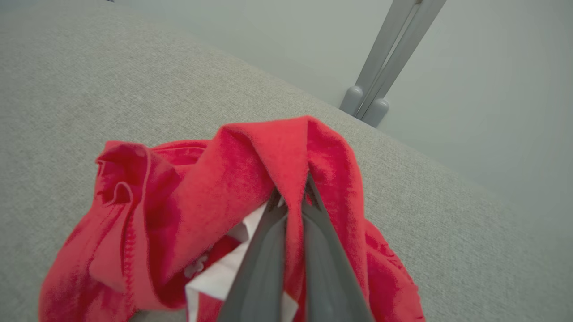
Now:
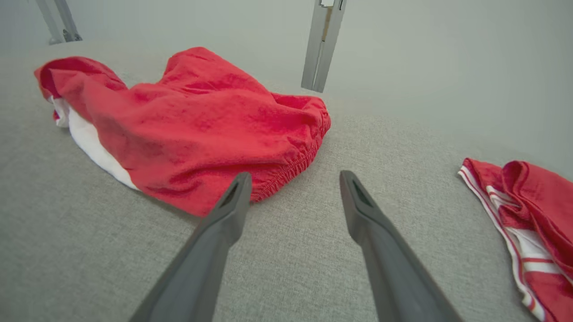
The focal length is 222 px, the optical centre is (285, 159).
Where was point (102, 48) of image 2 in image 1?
[83, 25]
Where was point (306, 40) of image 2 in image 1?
[380, 23]
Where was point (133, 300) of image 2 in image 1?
out of view
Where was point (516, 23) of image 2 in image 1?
out of view
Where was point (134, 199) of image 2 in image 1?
out of view
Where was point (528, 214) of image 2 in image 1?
out of view
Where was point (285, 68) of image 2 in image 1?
[340, 57]
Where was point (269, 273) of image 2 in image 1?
out of view
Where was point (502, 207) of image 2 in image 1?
out of view
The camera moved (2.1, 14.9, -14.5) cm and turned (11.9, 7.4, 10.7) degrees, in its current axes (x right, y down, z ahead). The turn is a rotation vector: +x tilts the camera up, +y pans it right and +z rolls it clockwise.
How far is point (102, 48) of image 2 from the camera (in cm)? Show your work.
In image 1: (83, 25)
Lens distortion: too large to triangulate
Estimated depth ~ 41.7 cm
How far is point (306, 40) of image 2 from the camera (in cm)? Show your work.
In image 1: (380, 23)
Lens distortion: small
Without the rotation = (380, 23) rotated by (-11.9, -7.4, -10.7) degrees = (321, 73)
Parallax in y = 73 - 40 = 33 px
Pixels from centre = 73 - 159 = -86 px
Depth = (focal length * move down - pixels from centre * move ahead) / parallax = (222 * 14.9 - (-86) * (-14.5)) / 33 = (3307.8 - 1247) / 33 = 2060.8 / 33 = 62.4 cm
